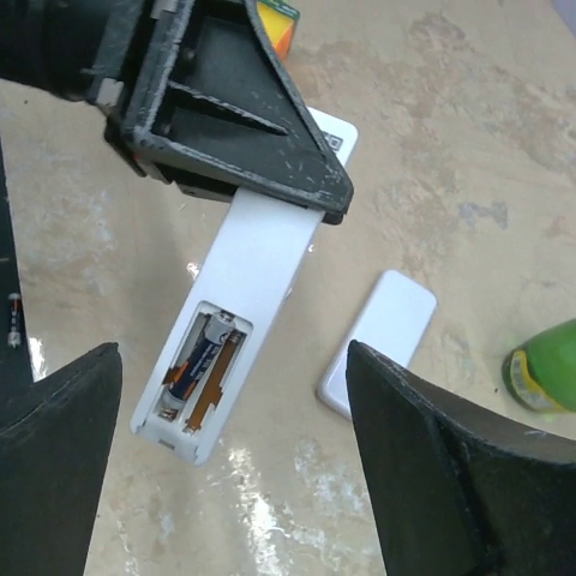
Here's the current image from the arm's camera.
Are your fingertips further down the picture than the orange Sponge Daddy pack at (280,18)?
yes

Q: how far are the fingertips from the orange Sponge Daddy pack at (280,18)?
16.9 inches

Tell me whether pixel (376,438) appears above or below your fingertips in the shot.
below

